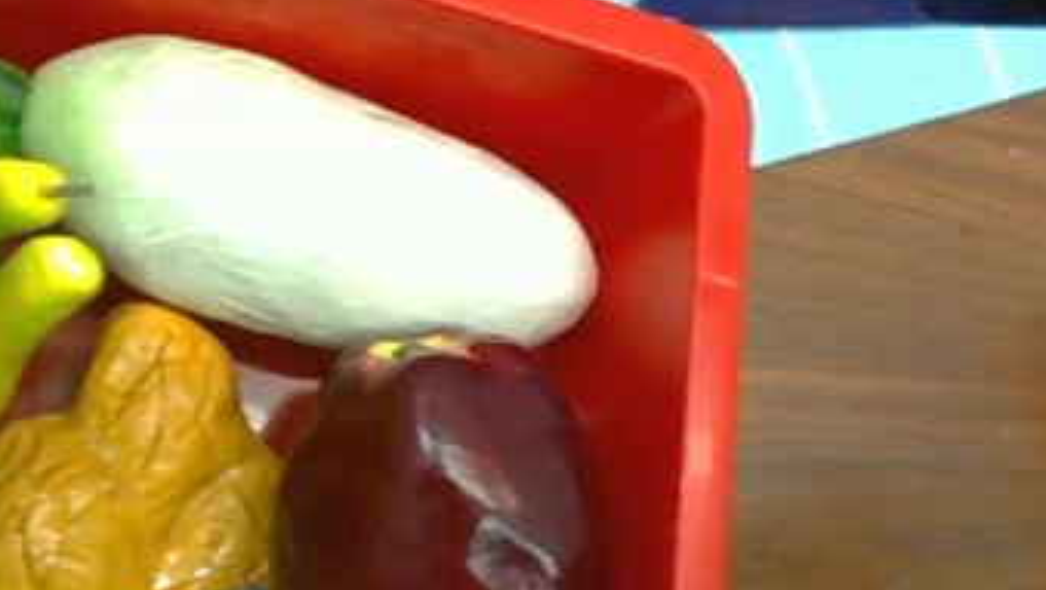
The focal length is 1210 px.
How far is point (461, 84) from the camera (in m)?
0.275
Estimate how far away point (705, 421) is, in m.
0.261
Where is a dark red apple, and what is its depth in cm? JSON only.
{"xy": [439, 573], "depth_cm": 23.3}
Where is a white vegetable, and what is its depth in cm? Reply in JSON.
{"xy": [269, 202], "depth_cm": 24.6}
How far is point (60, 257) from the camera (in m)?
0.219
